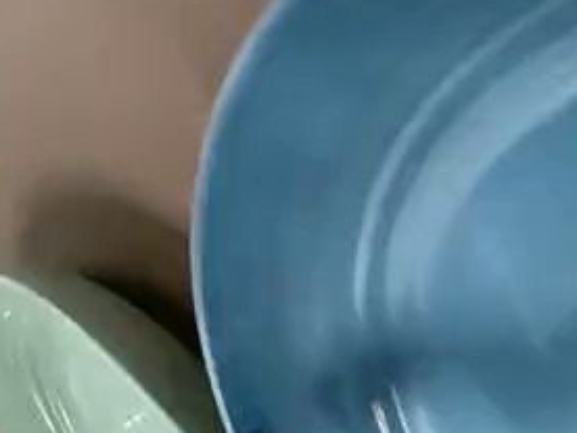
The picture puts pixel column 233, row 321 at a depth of 13.7cm.
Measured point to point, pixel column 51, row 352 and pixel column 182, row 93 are 15.6cm apart.
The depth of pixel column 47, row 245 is 25.9cm.
